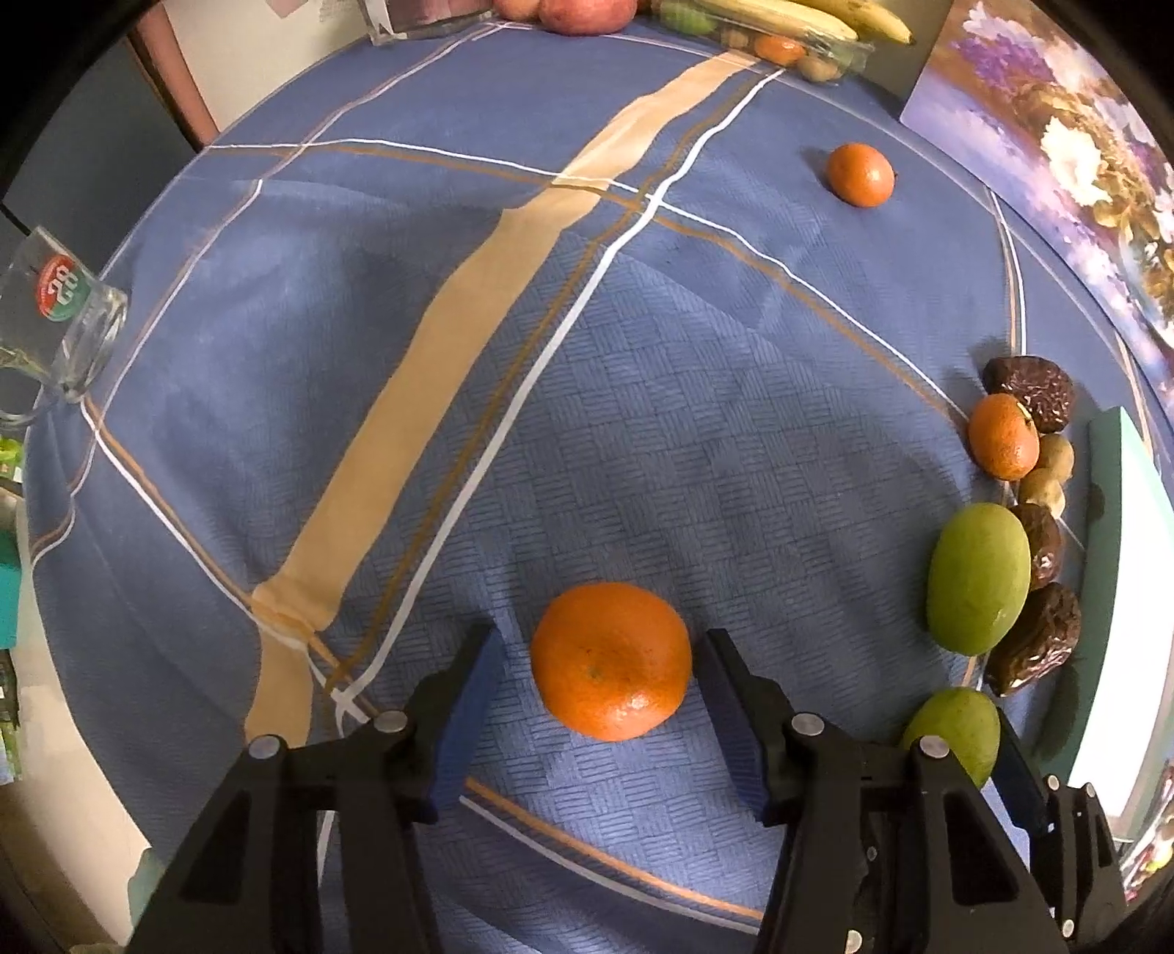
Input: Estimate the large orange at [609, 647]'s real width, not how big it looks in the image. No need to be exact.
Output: 4cm
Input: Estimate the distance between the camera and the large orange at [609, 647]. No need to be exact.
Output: 9cm
